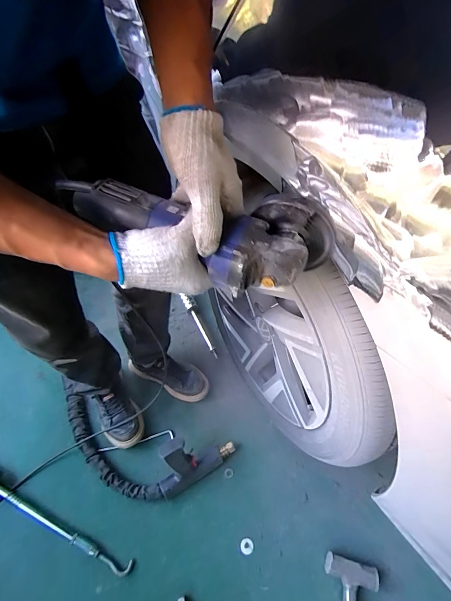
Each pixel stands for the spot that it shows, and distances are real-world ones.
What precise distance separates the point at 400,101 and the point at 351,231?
0.385 feet

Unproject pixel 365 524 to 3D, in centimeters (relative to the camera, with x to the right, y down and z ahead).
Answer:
(34.6, 55.3, 78.3)

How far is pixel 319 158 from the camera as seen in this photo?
328 mm

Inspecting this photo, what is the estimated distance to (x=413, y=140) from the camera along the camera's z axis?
255mm

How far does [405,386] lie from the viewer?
34.2cm

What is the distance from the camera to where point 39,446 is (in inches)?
34.28

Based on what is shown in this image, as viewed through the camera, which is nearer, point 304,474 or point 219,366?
point 304,474

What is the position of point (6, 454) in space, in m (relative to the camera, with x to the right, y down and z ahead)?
(-0.581, 0.409, 0.843)

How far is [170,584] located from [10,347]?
86.5 cm

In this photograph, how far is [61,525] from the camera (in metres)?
0.74

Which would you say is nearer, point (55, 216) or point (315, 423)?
point (55, 216)

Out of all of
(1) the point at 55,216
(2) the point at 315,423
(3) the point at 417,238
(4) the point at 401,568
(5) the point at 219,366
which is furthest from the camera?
(5) the point at 219,366

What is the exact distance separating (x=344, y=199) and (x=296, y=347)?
0.32 meters

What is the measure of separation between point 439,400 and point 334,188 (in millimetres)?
234

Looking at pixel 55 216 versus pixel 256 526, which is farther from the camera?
pixel 256 526

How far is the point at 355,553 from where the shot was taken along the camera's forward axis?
0.74 meters

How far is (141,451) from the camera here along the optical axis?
85.3 centimetres

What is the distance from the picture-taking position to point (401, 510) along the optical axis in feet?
1.57

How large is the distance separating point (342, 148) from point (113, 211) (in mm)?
251

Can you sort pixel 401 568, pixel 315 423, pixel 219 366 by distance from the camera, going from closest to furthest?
pixel 315 423, pixel 401 568, pixel 219 366

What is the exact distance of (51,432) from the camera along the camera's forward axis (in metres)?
0.91

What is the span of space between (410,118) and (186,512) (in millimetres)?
892

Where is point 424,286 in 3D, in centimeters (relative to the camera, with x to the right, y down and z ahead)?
(17.6, -1.2, 28.1)
